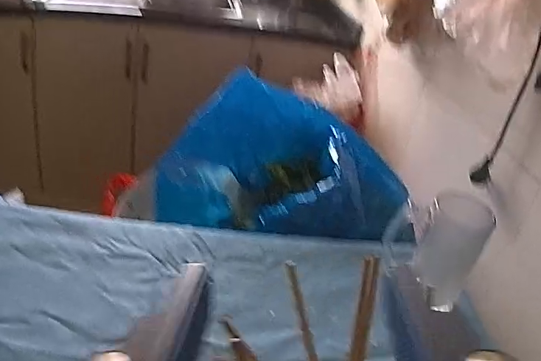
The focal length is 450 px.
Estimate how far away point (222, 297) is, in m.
0.51
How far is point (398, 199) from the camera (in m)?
0.84
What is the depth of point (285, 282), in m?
0.55
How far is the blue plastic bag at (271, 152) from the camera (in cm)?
83.8
